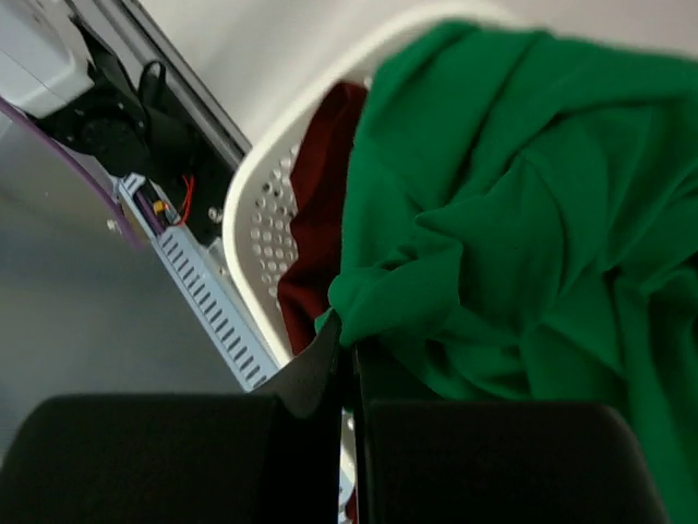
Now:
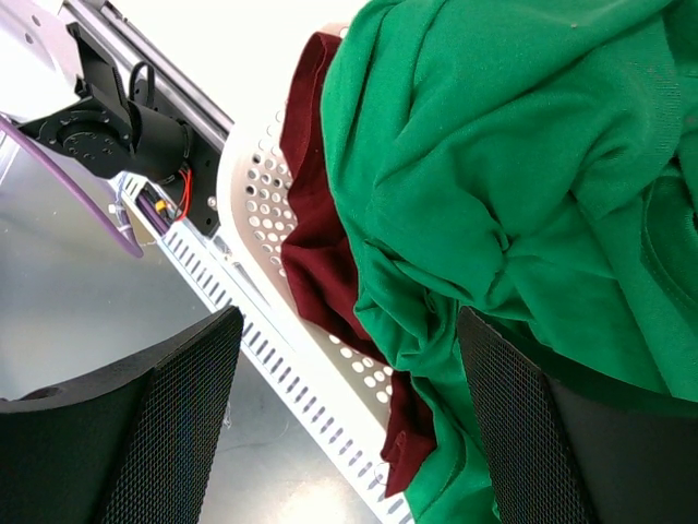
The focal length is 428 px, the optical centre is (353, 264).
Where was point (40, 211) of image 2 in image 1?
[33, 188]
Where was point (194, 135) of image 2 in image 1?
[200, 141]
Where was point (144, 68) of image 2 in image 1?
[156, 65]
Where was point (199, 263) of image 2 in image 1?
[192, 270]
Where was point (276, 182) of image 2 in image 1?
[281, 210]
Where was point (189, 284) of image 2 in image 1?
[179, 288]
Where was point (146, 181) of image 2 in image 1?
[146, 179]
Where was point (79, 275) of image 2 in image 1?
[66, 260]
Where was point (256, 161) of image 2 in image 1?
[265, 188]
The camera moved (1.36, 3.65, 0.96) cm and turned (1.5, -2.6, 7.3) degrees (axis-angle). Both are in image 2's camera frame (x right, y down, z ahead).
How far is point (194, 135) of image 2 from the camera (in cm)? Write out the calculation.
Match in image 1: (200, 141)
Lens distortion: small
Without the rotation = (200, 141) rotated by (-1.5, 2.6, -7.3) degrees = (209, 174)
Disparity in y = 174 - 135 = 39 px
Pixels from centre = 174 - 264 = -90 px
Depth = (focal length * move down - pixels from centre * move ahead) / disparity = (428 * 3.65 - (-90) * 0.96) / 39 = (1562.2 - (-86.4)) / 39 = 1648.6 / 39 = 42.3 cm
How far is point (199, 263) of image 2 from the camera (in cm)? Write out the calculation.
Match in image 1: (192, 270)
Lens distortion: small
Without the rotation = (192, 270) rotated by (-1.5, 2.6, -7.3) degrees = (216, 300)
Disparity in y = 300 - 263 = 37 px
Pixels from centre = 300 - 264 = 36 px
Depth = (focal length * move down - pixels from centre * move ahead) / disparity = (428 * 3.65 - 36 * 0.96) / 37 = (1562.2 - 34.56) / 37 = 1527.64 / 37 = 41.3 cm
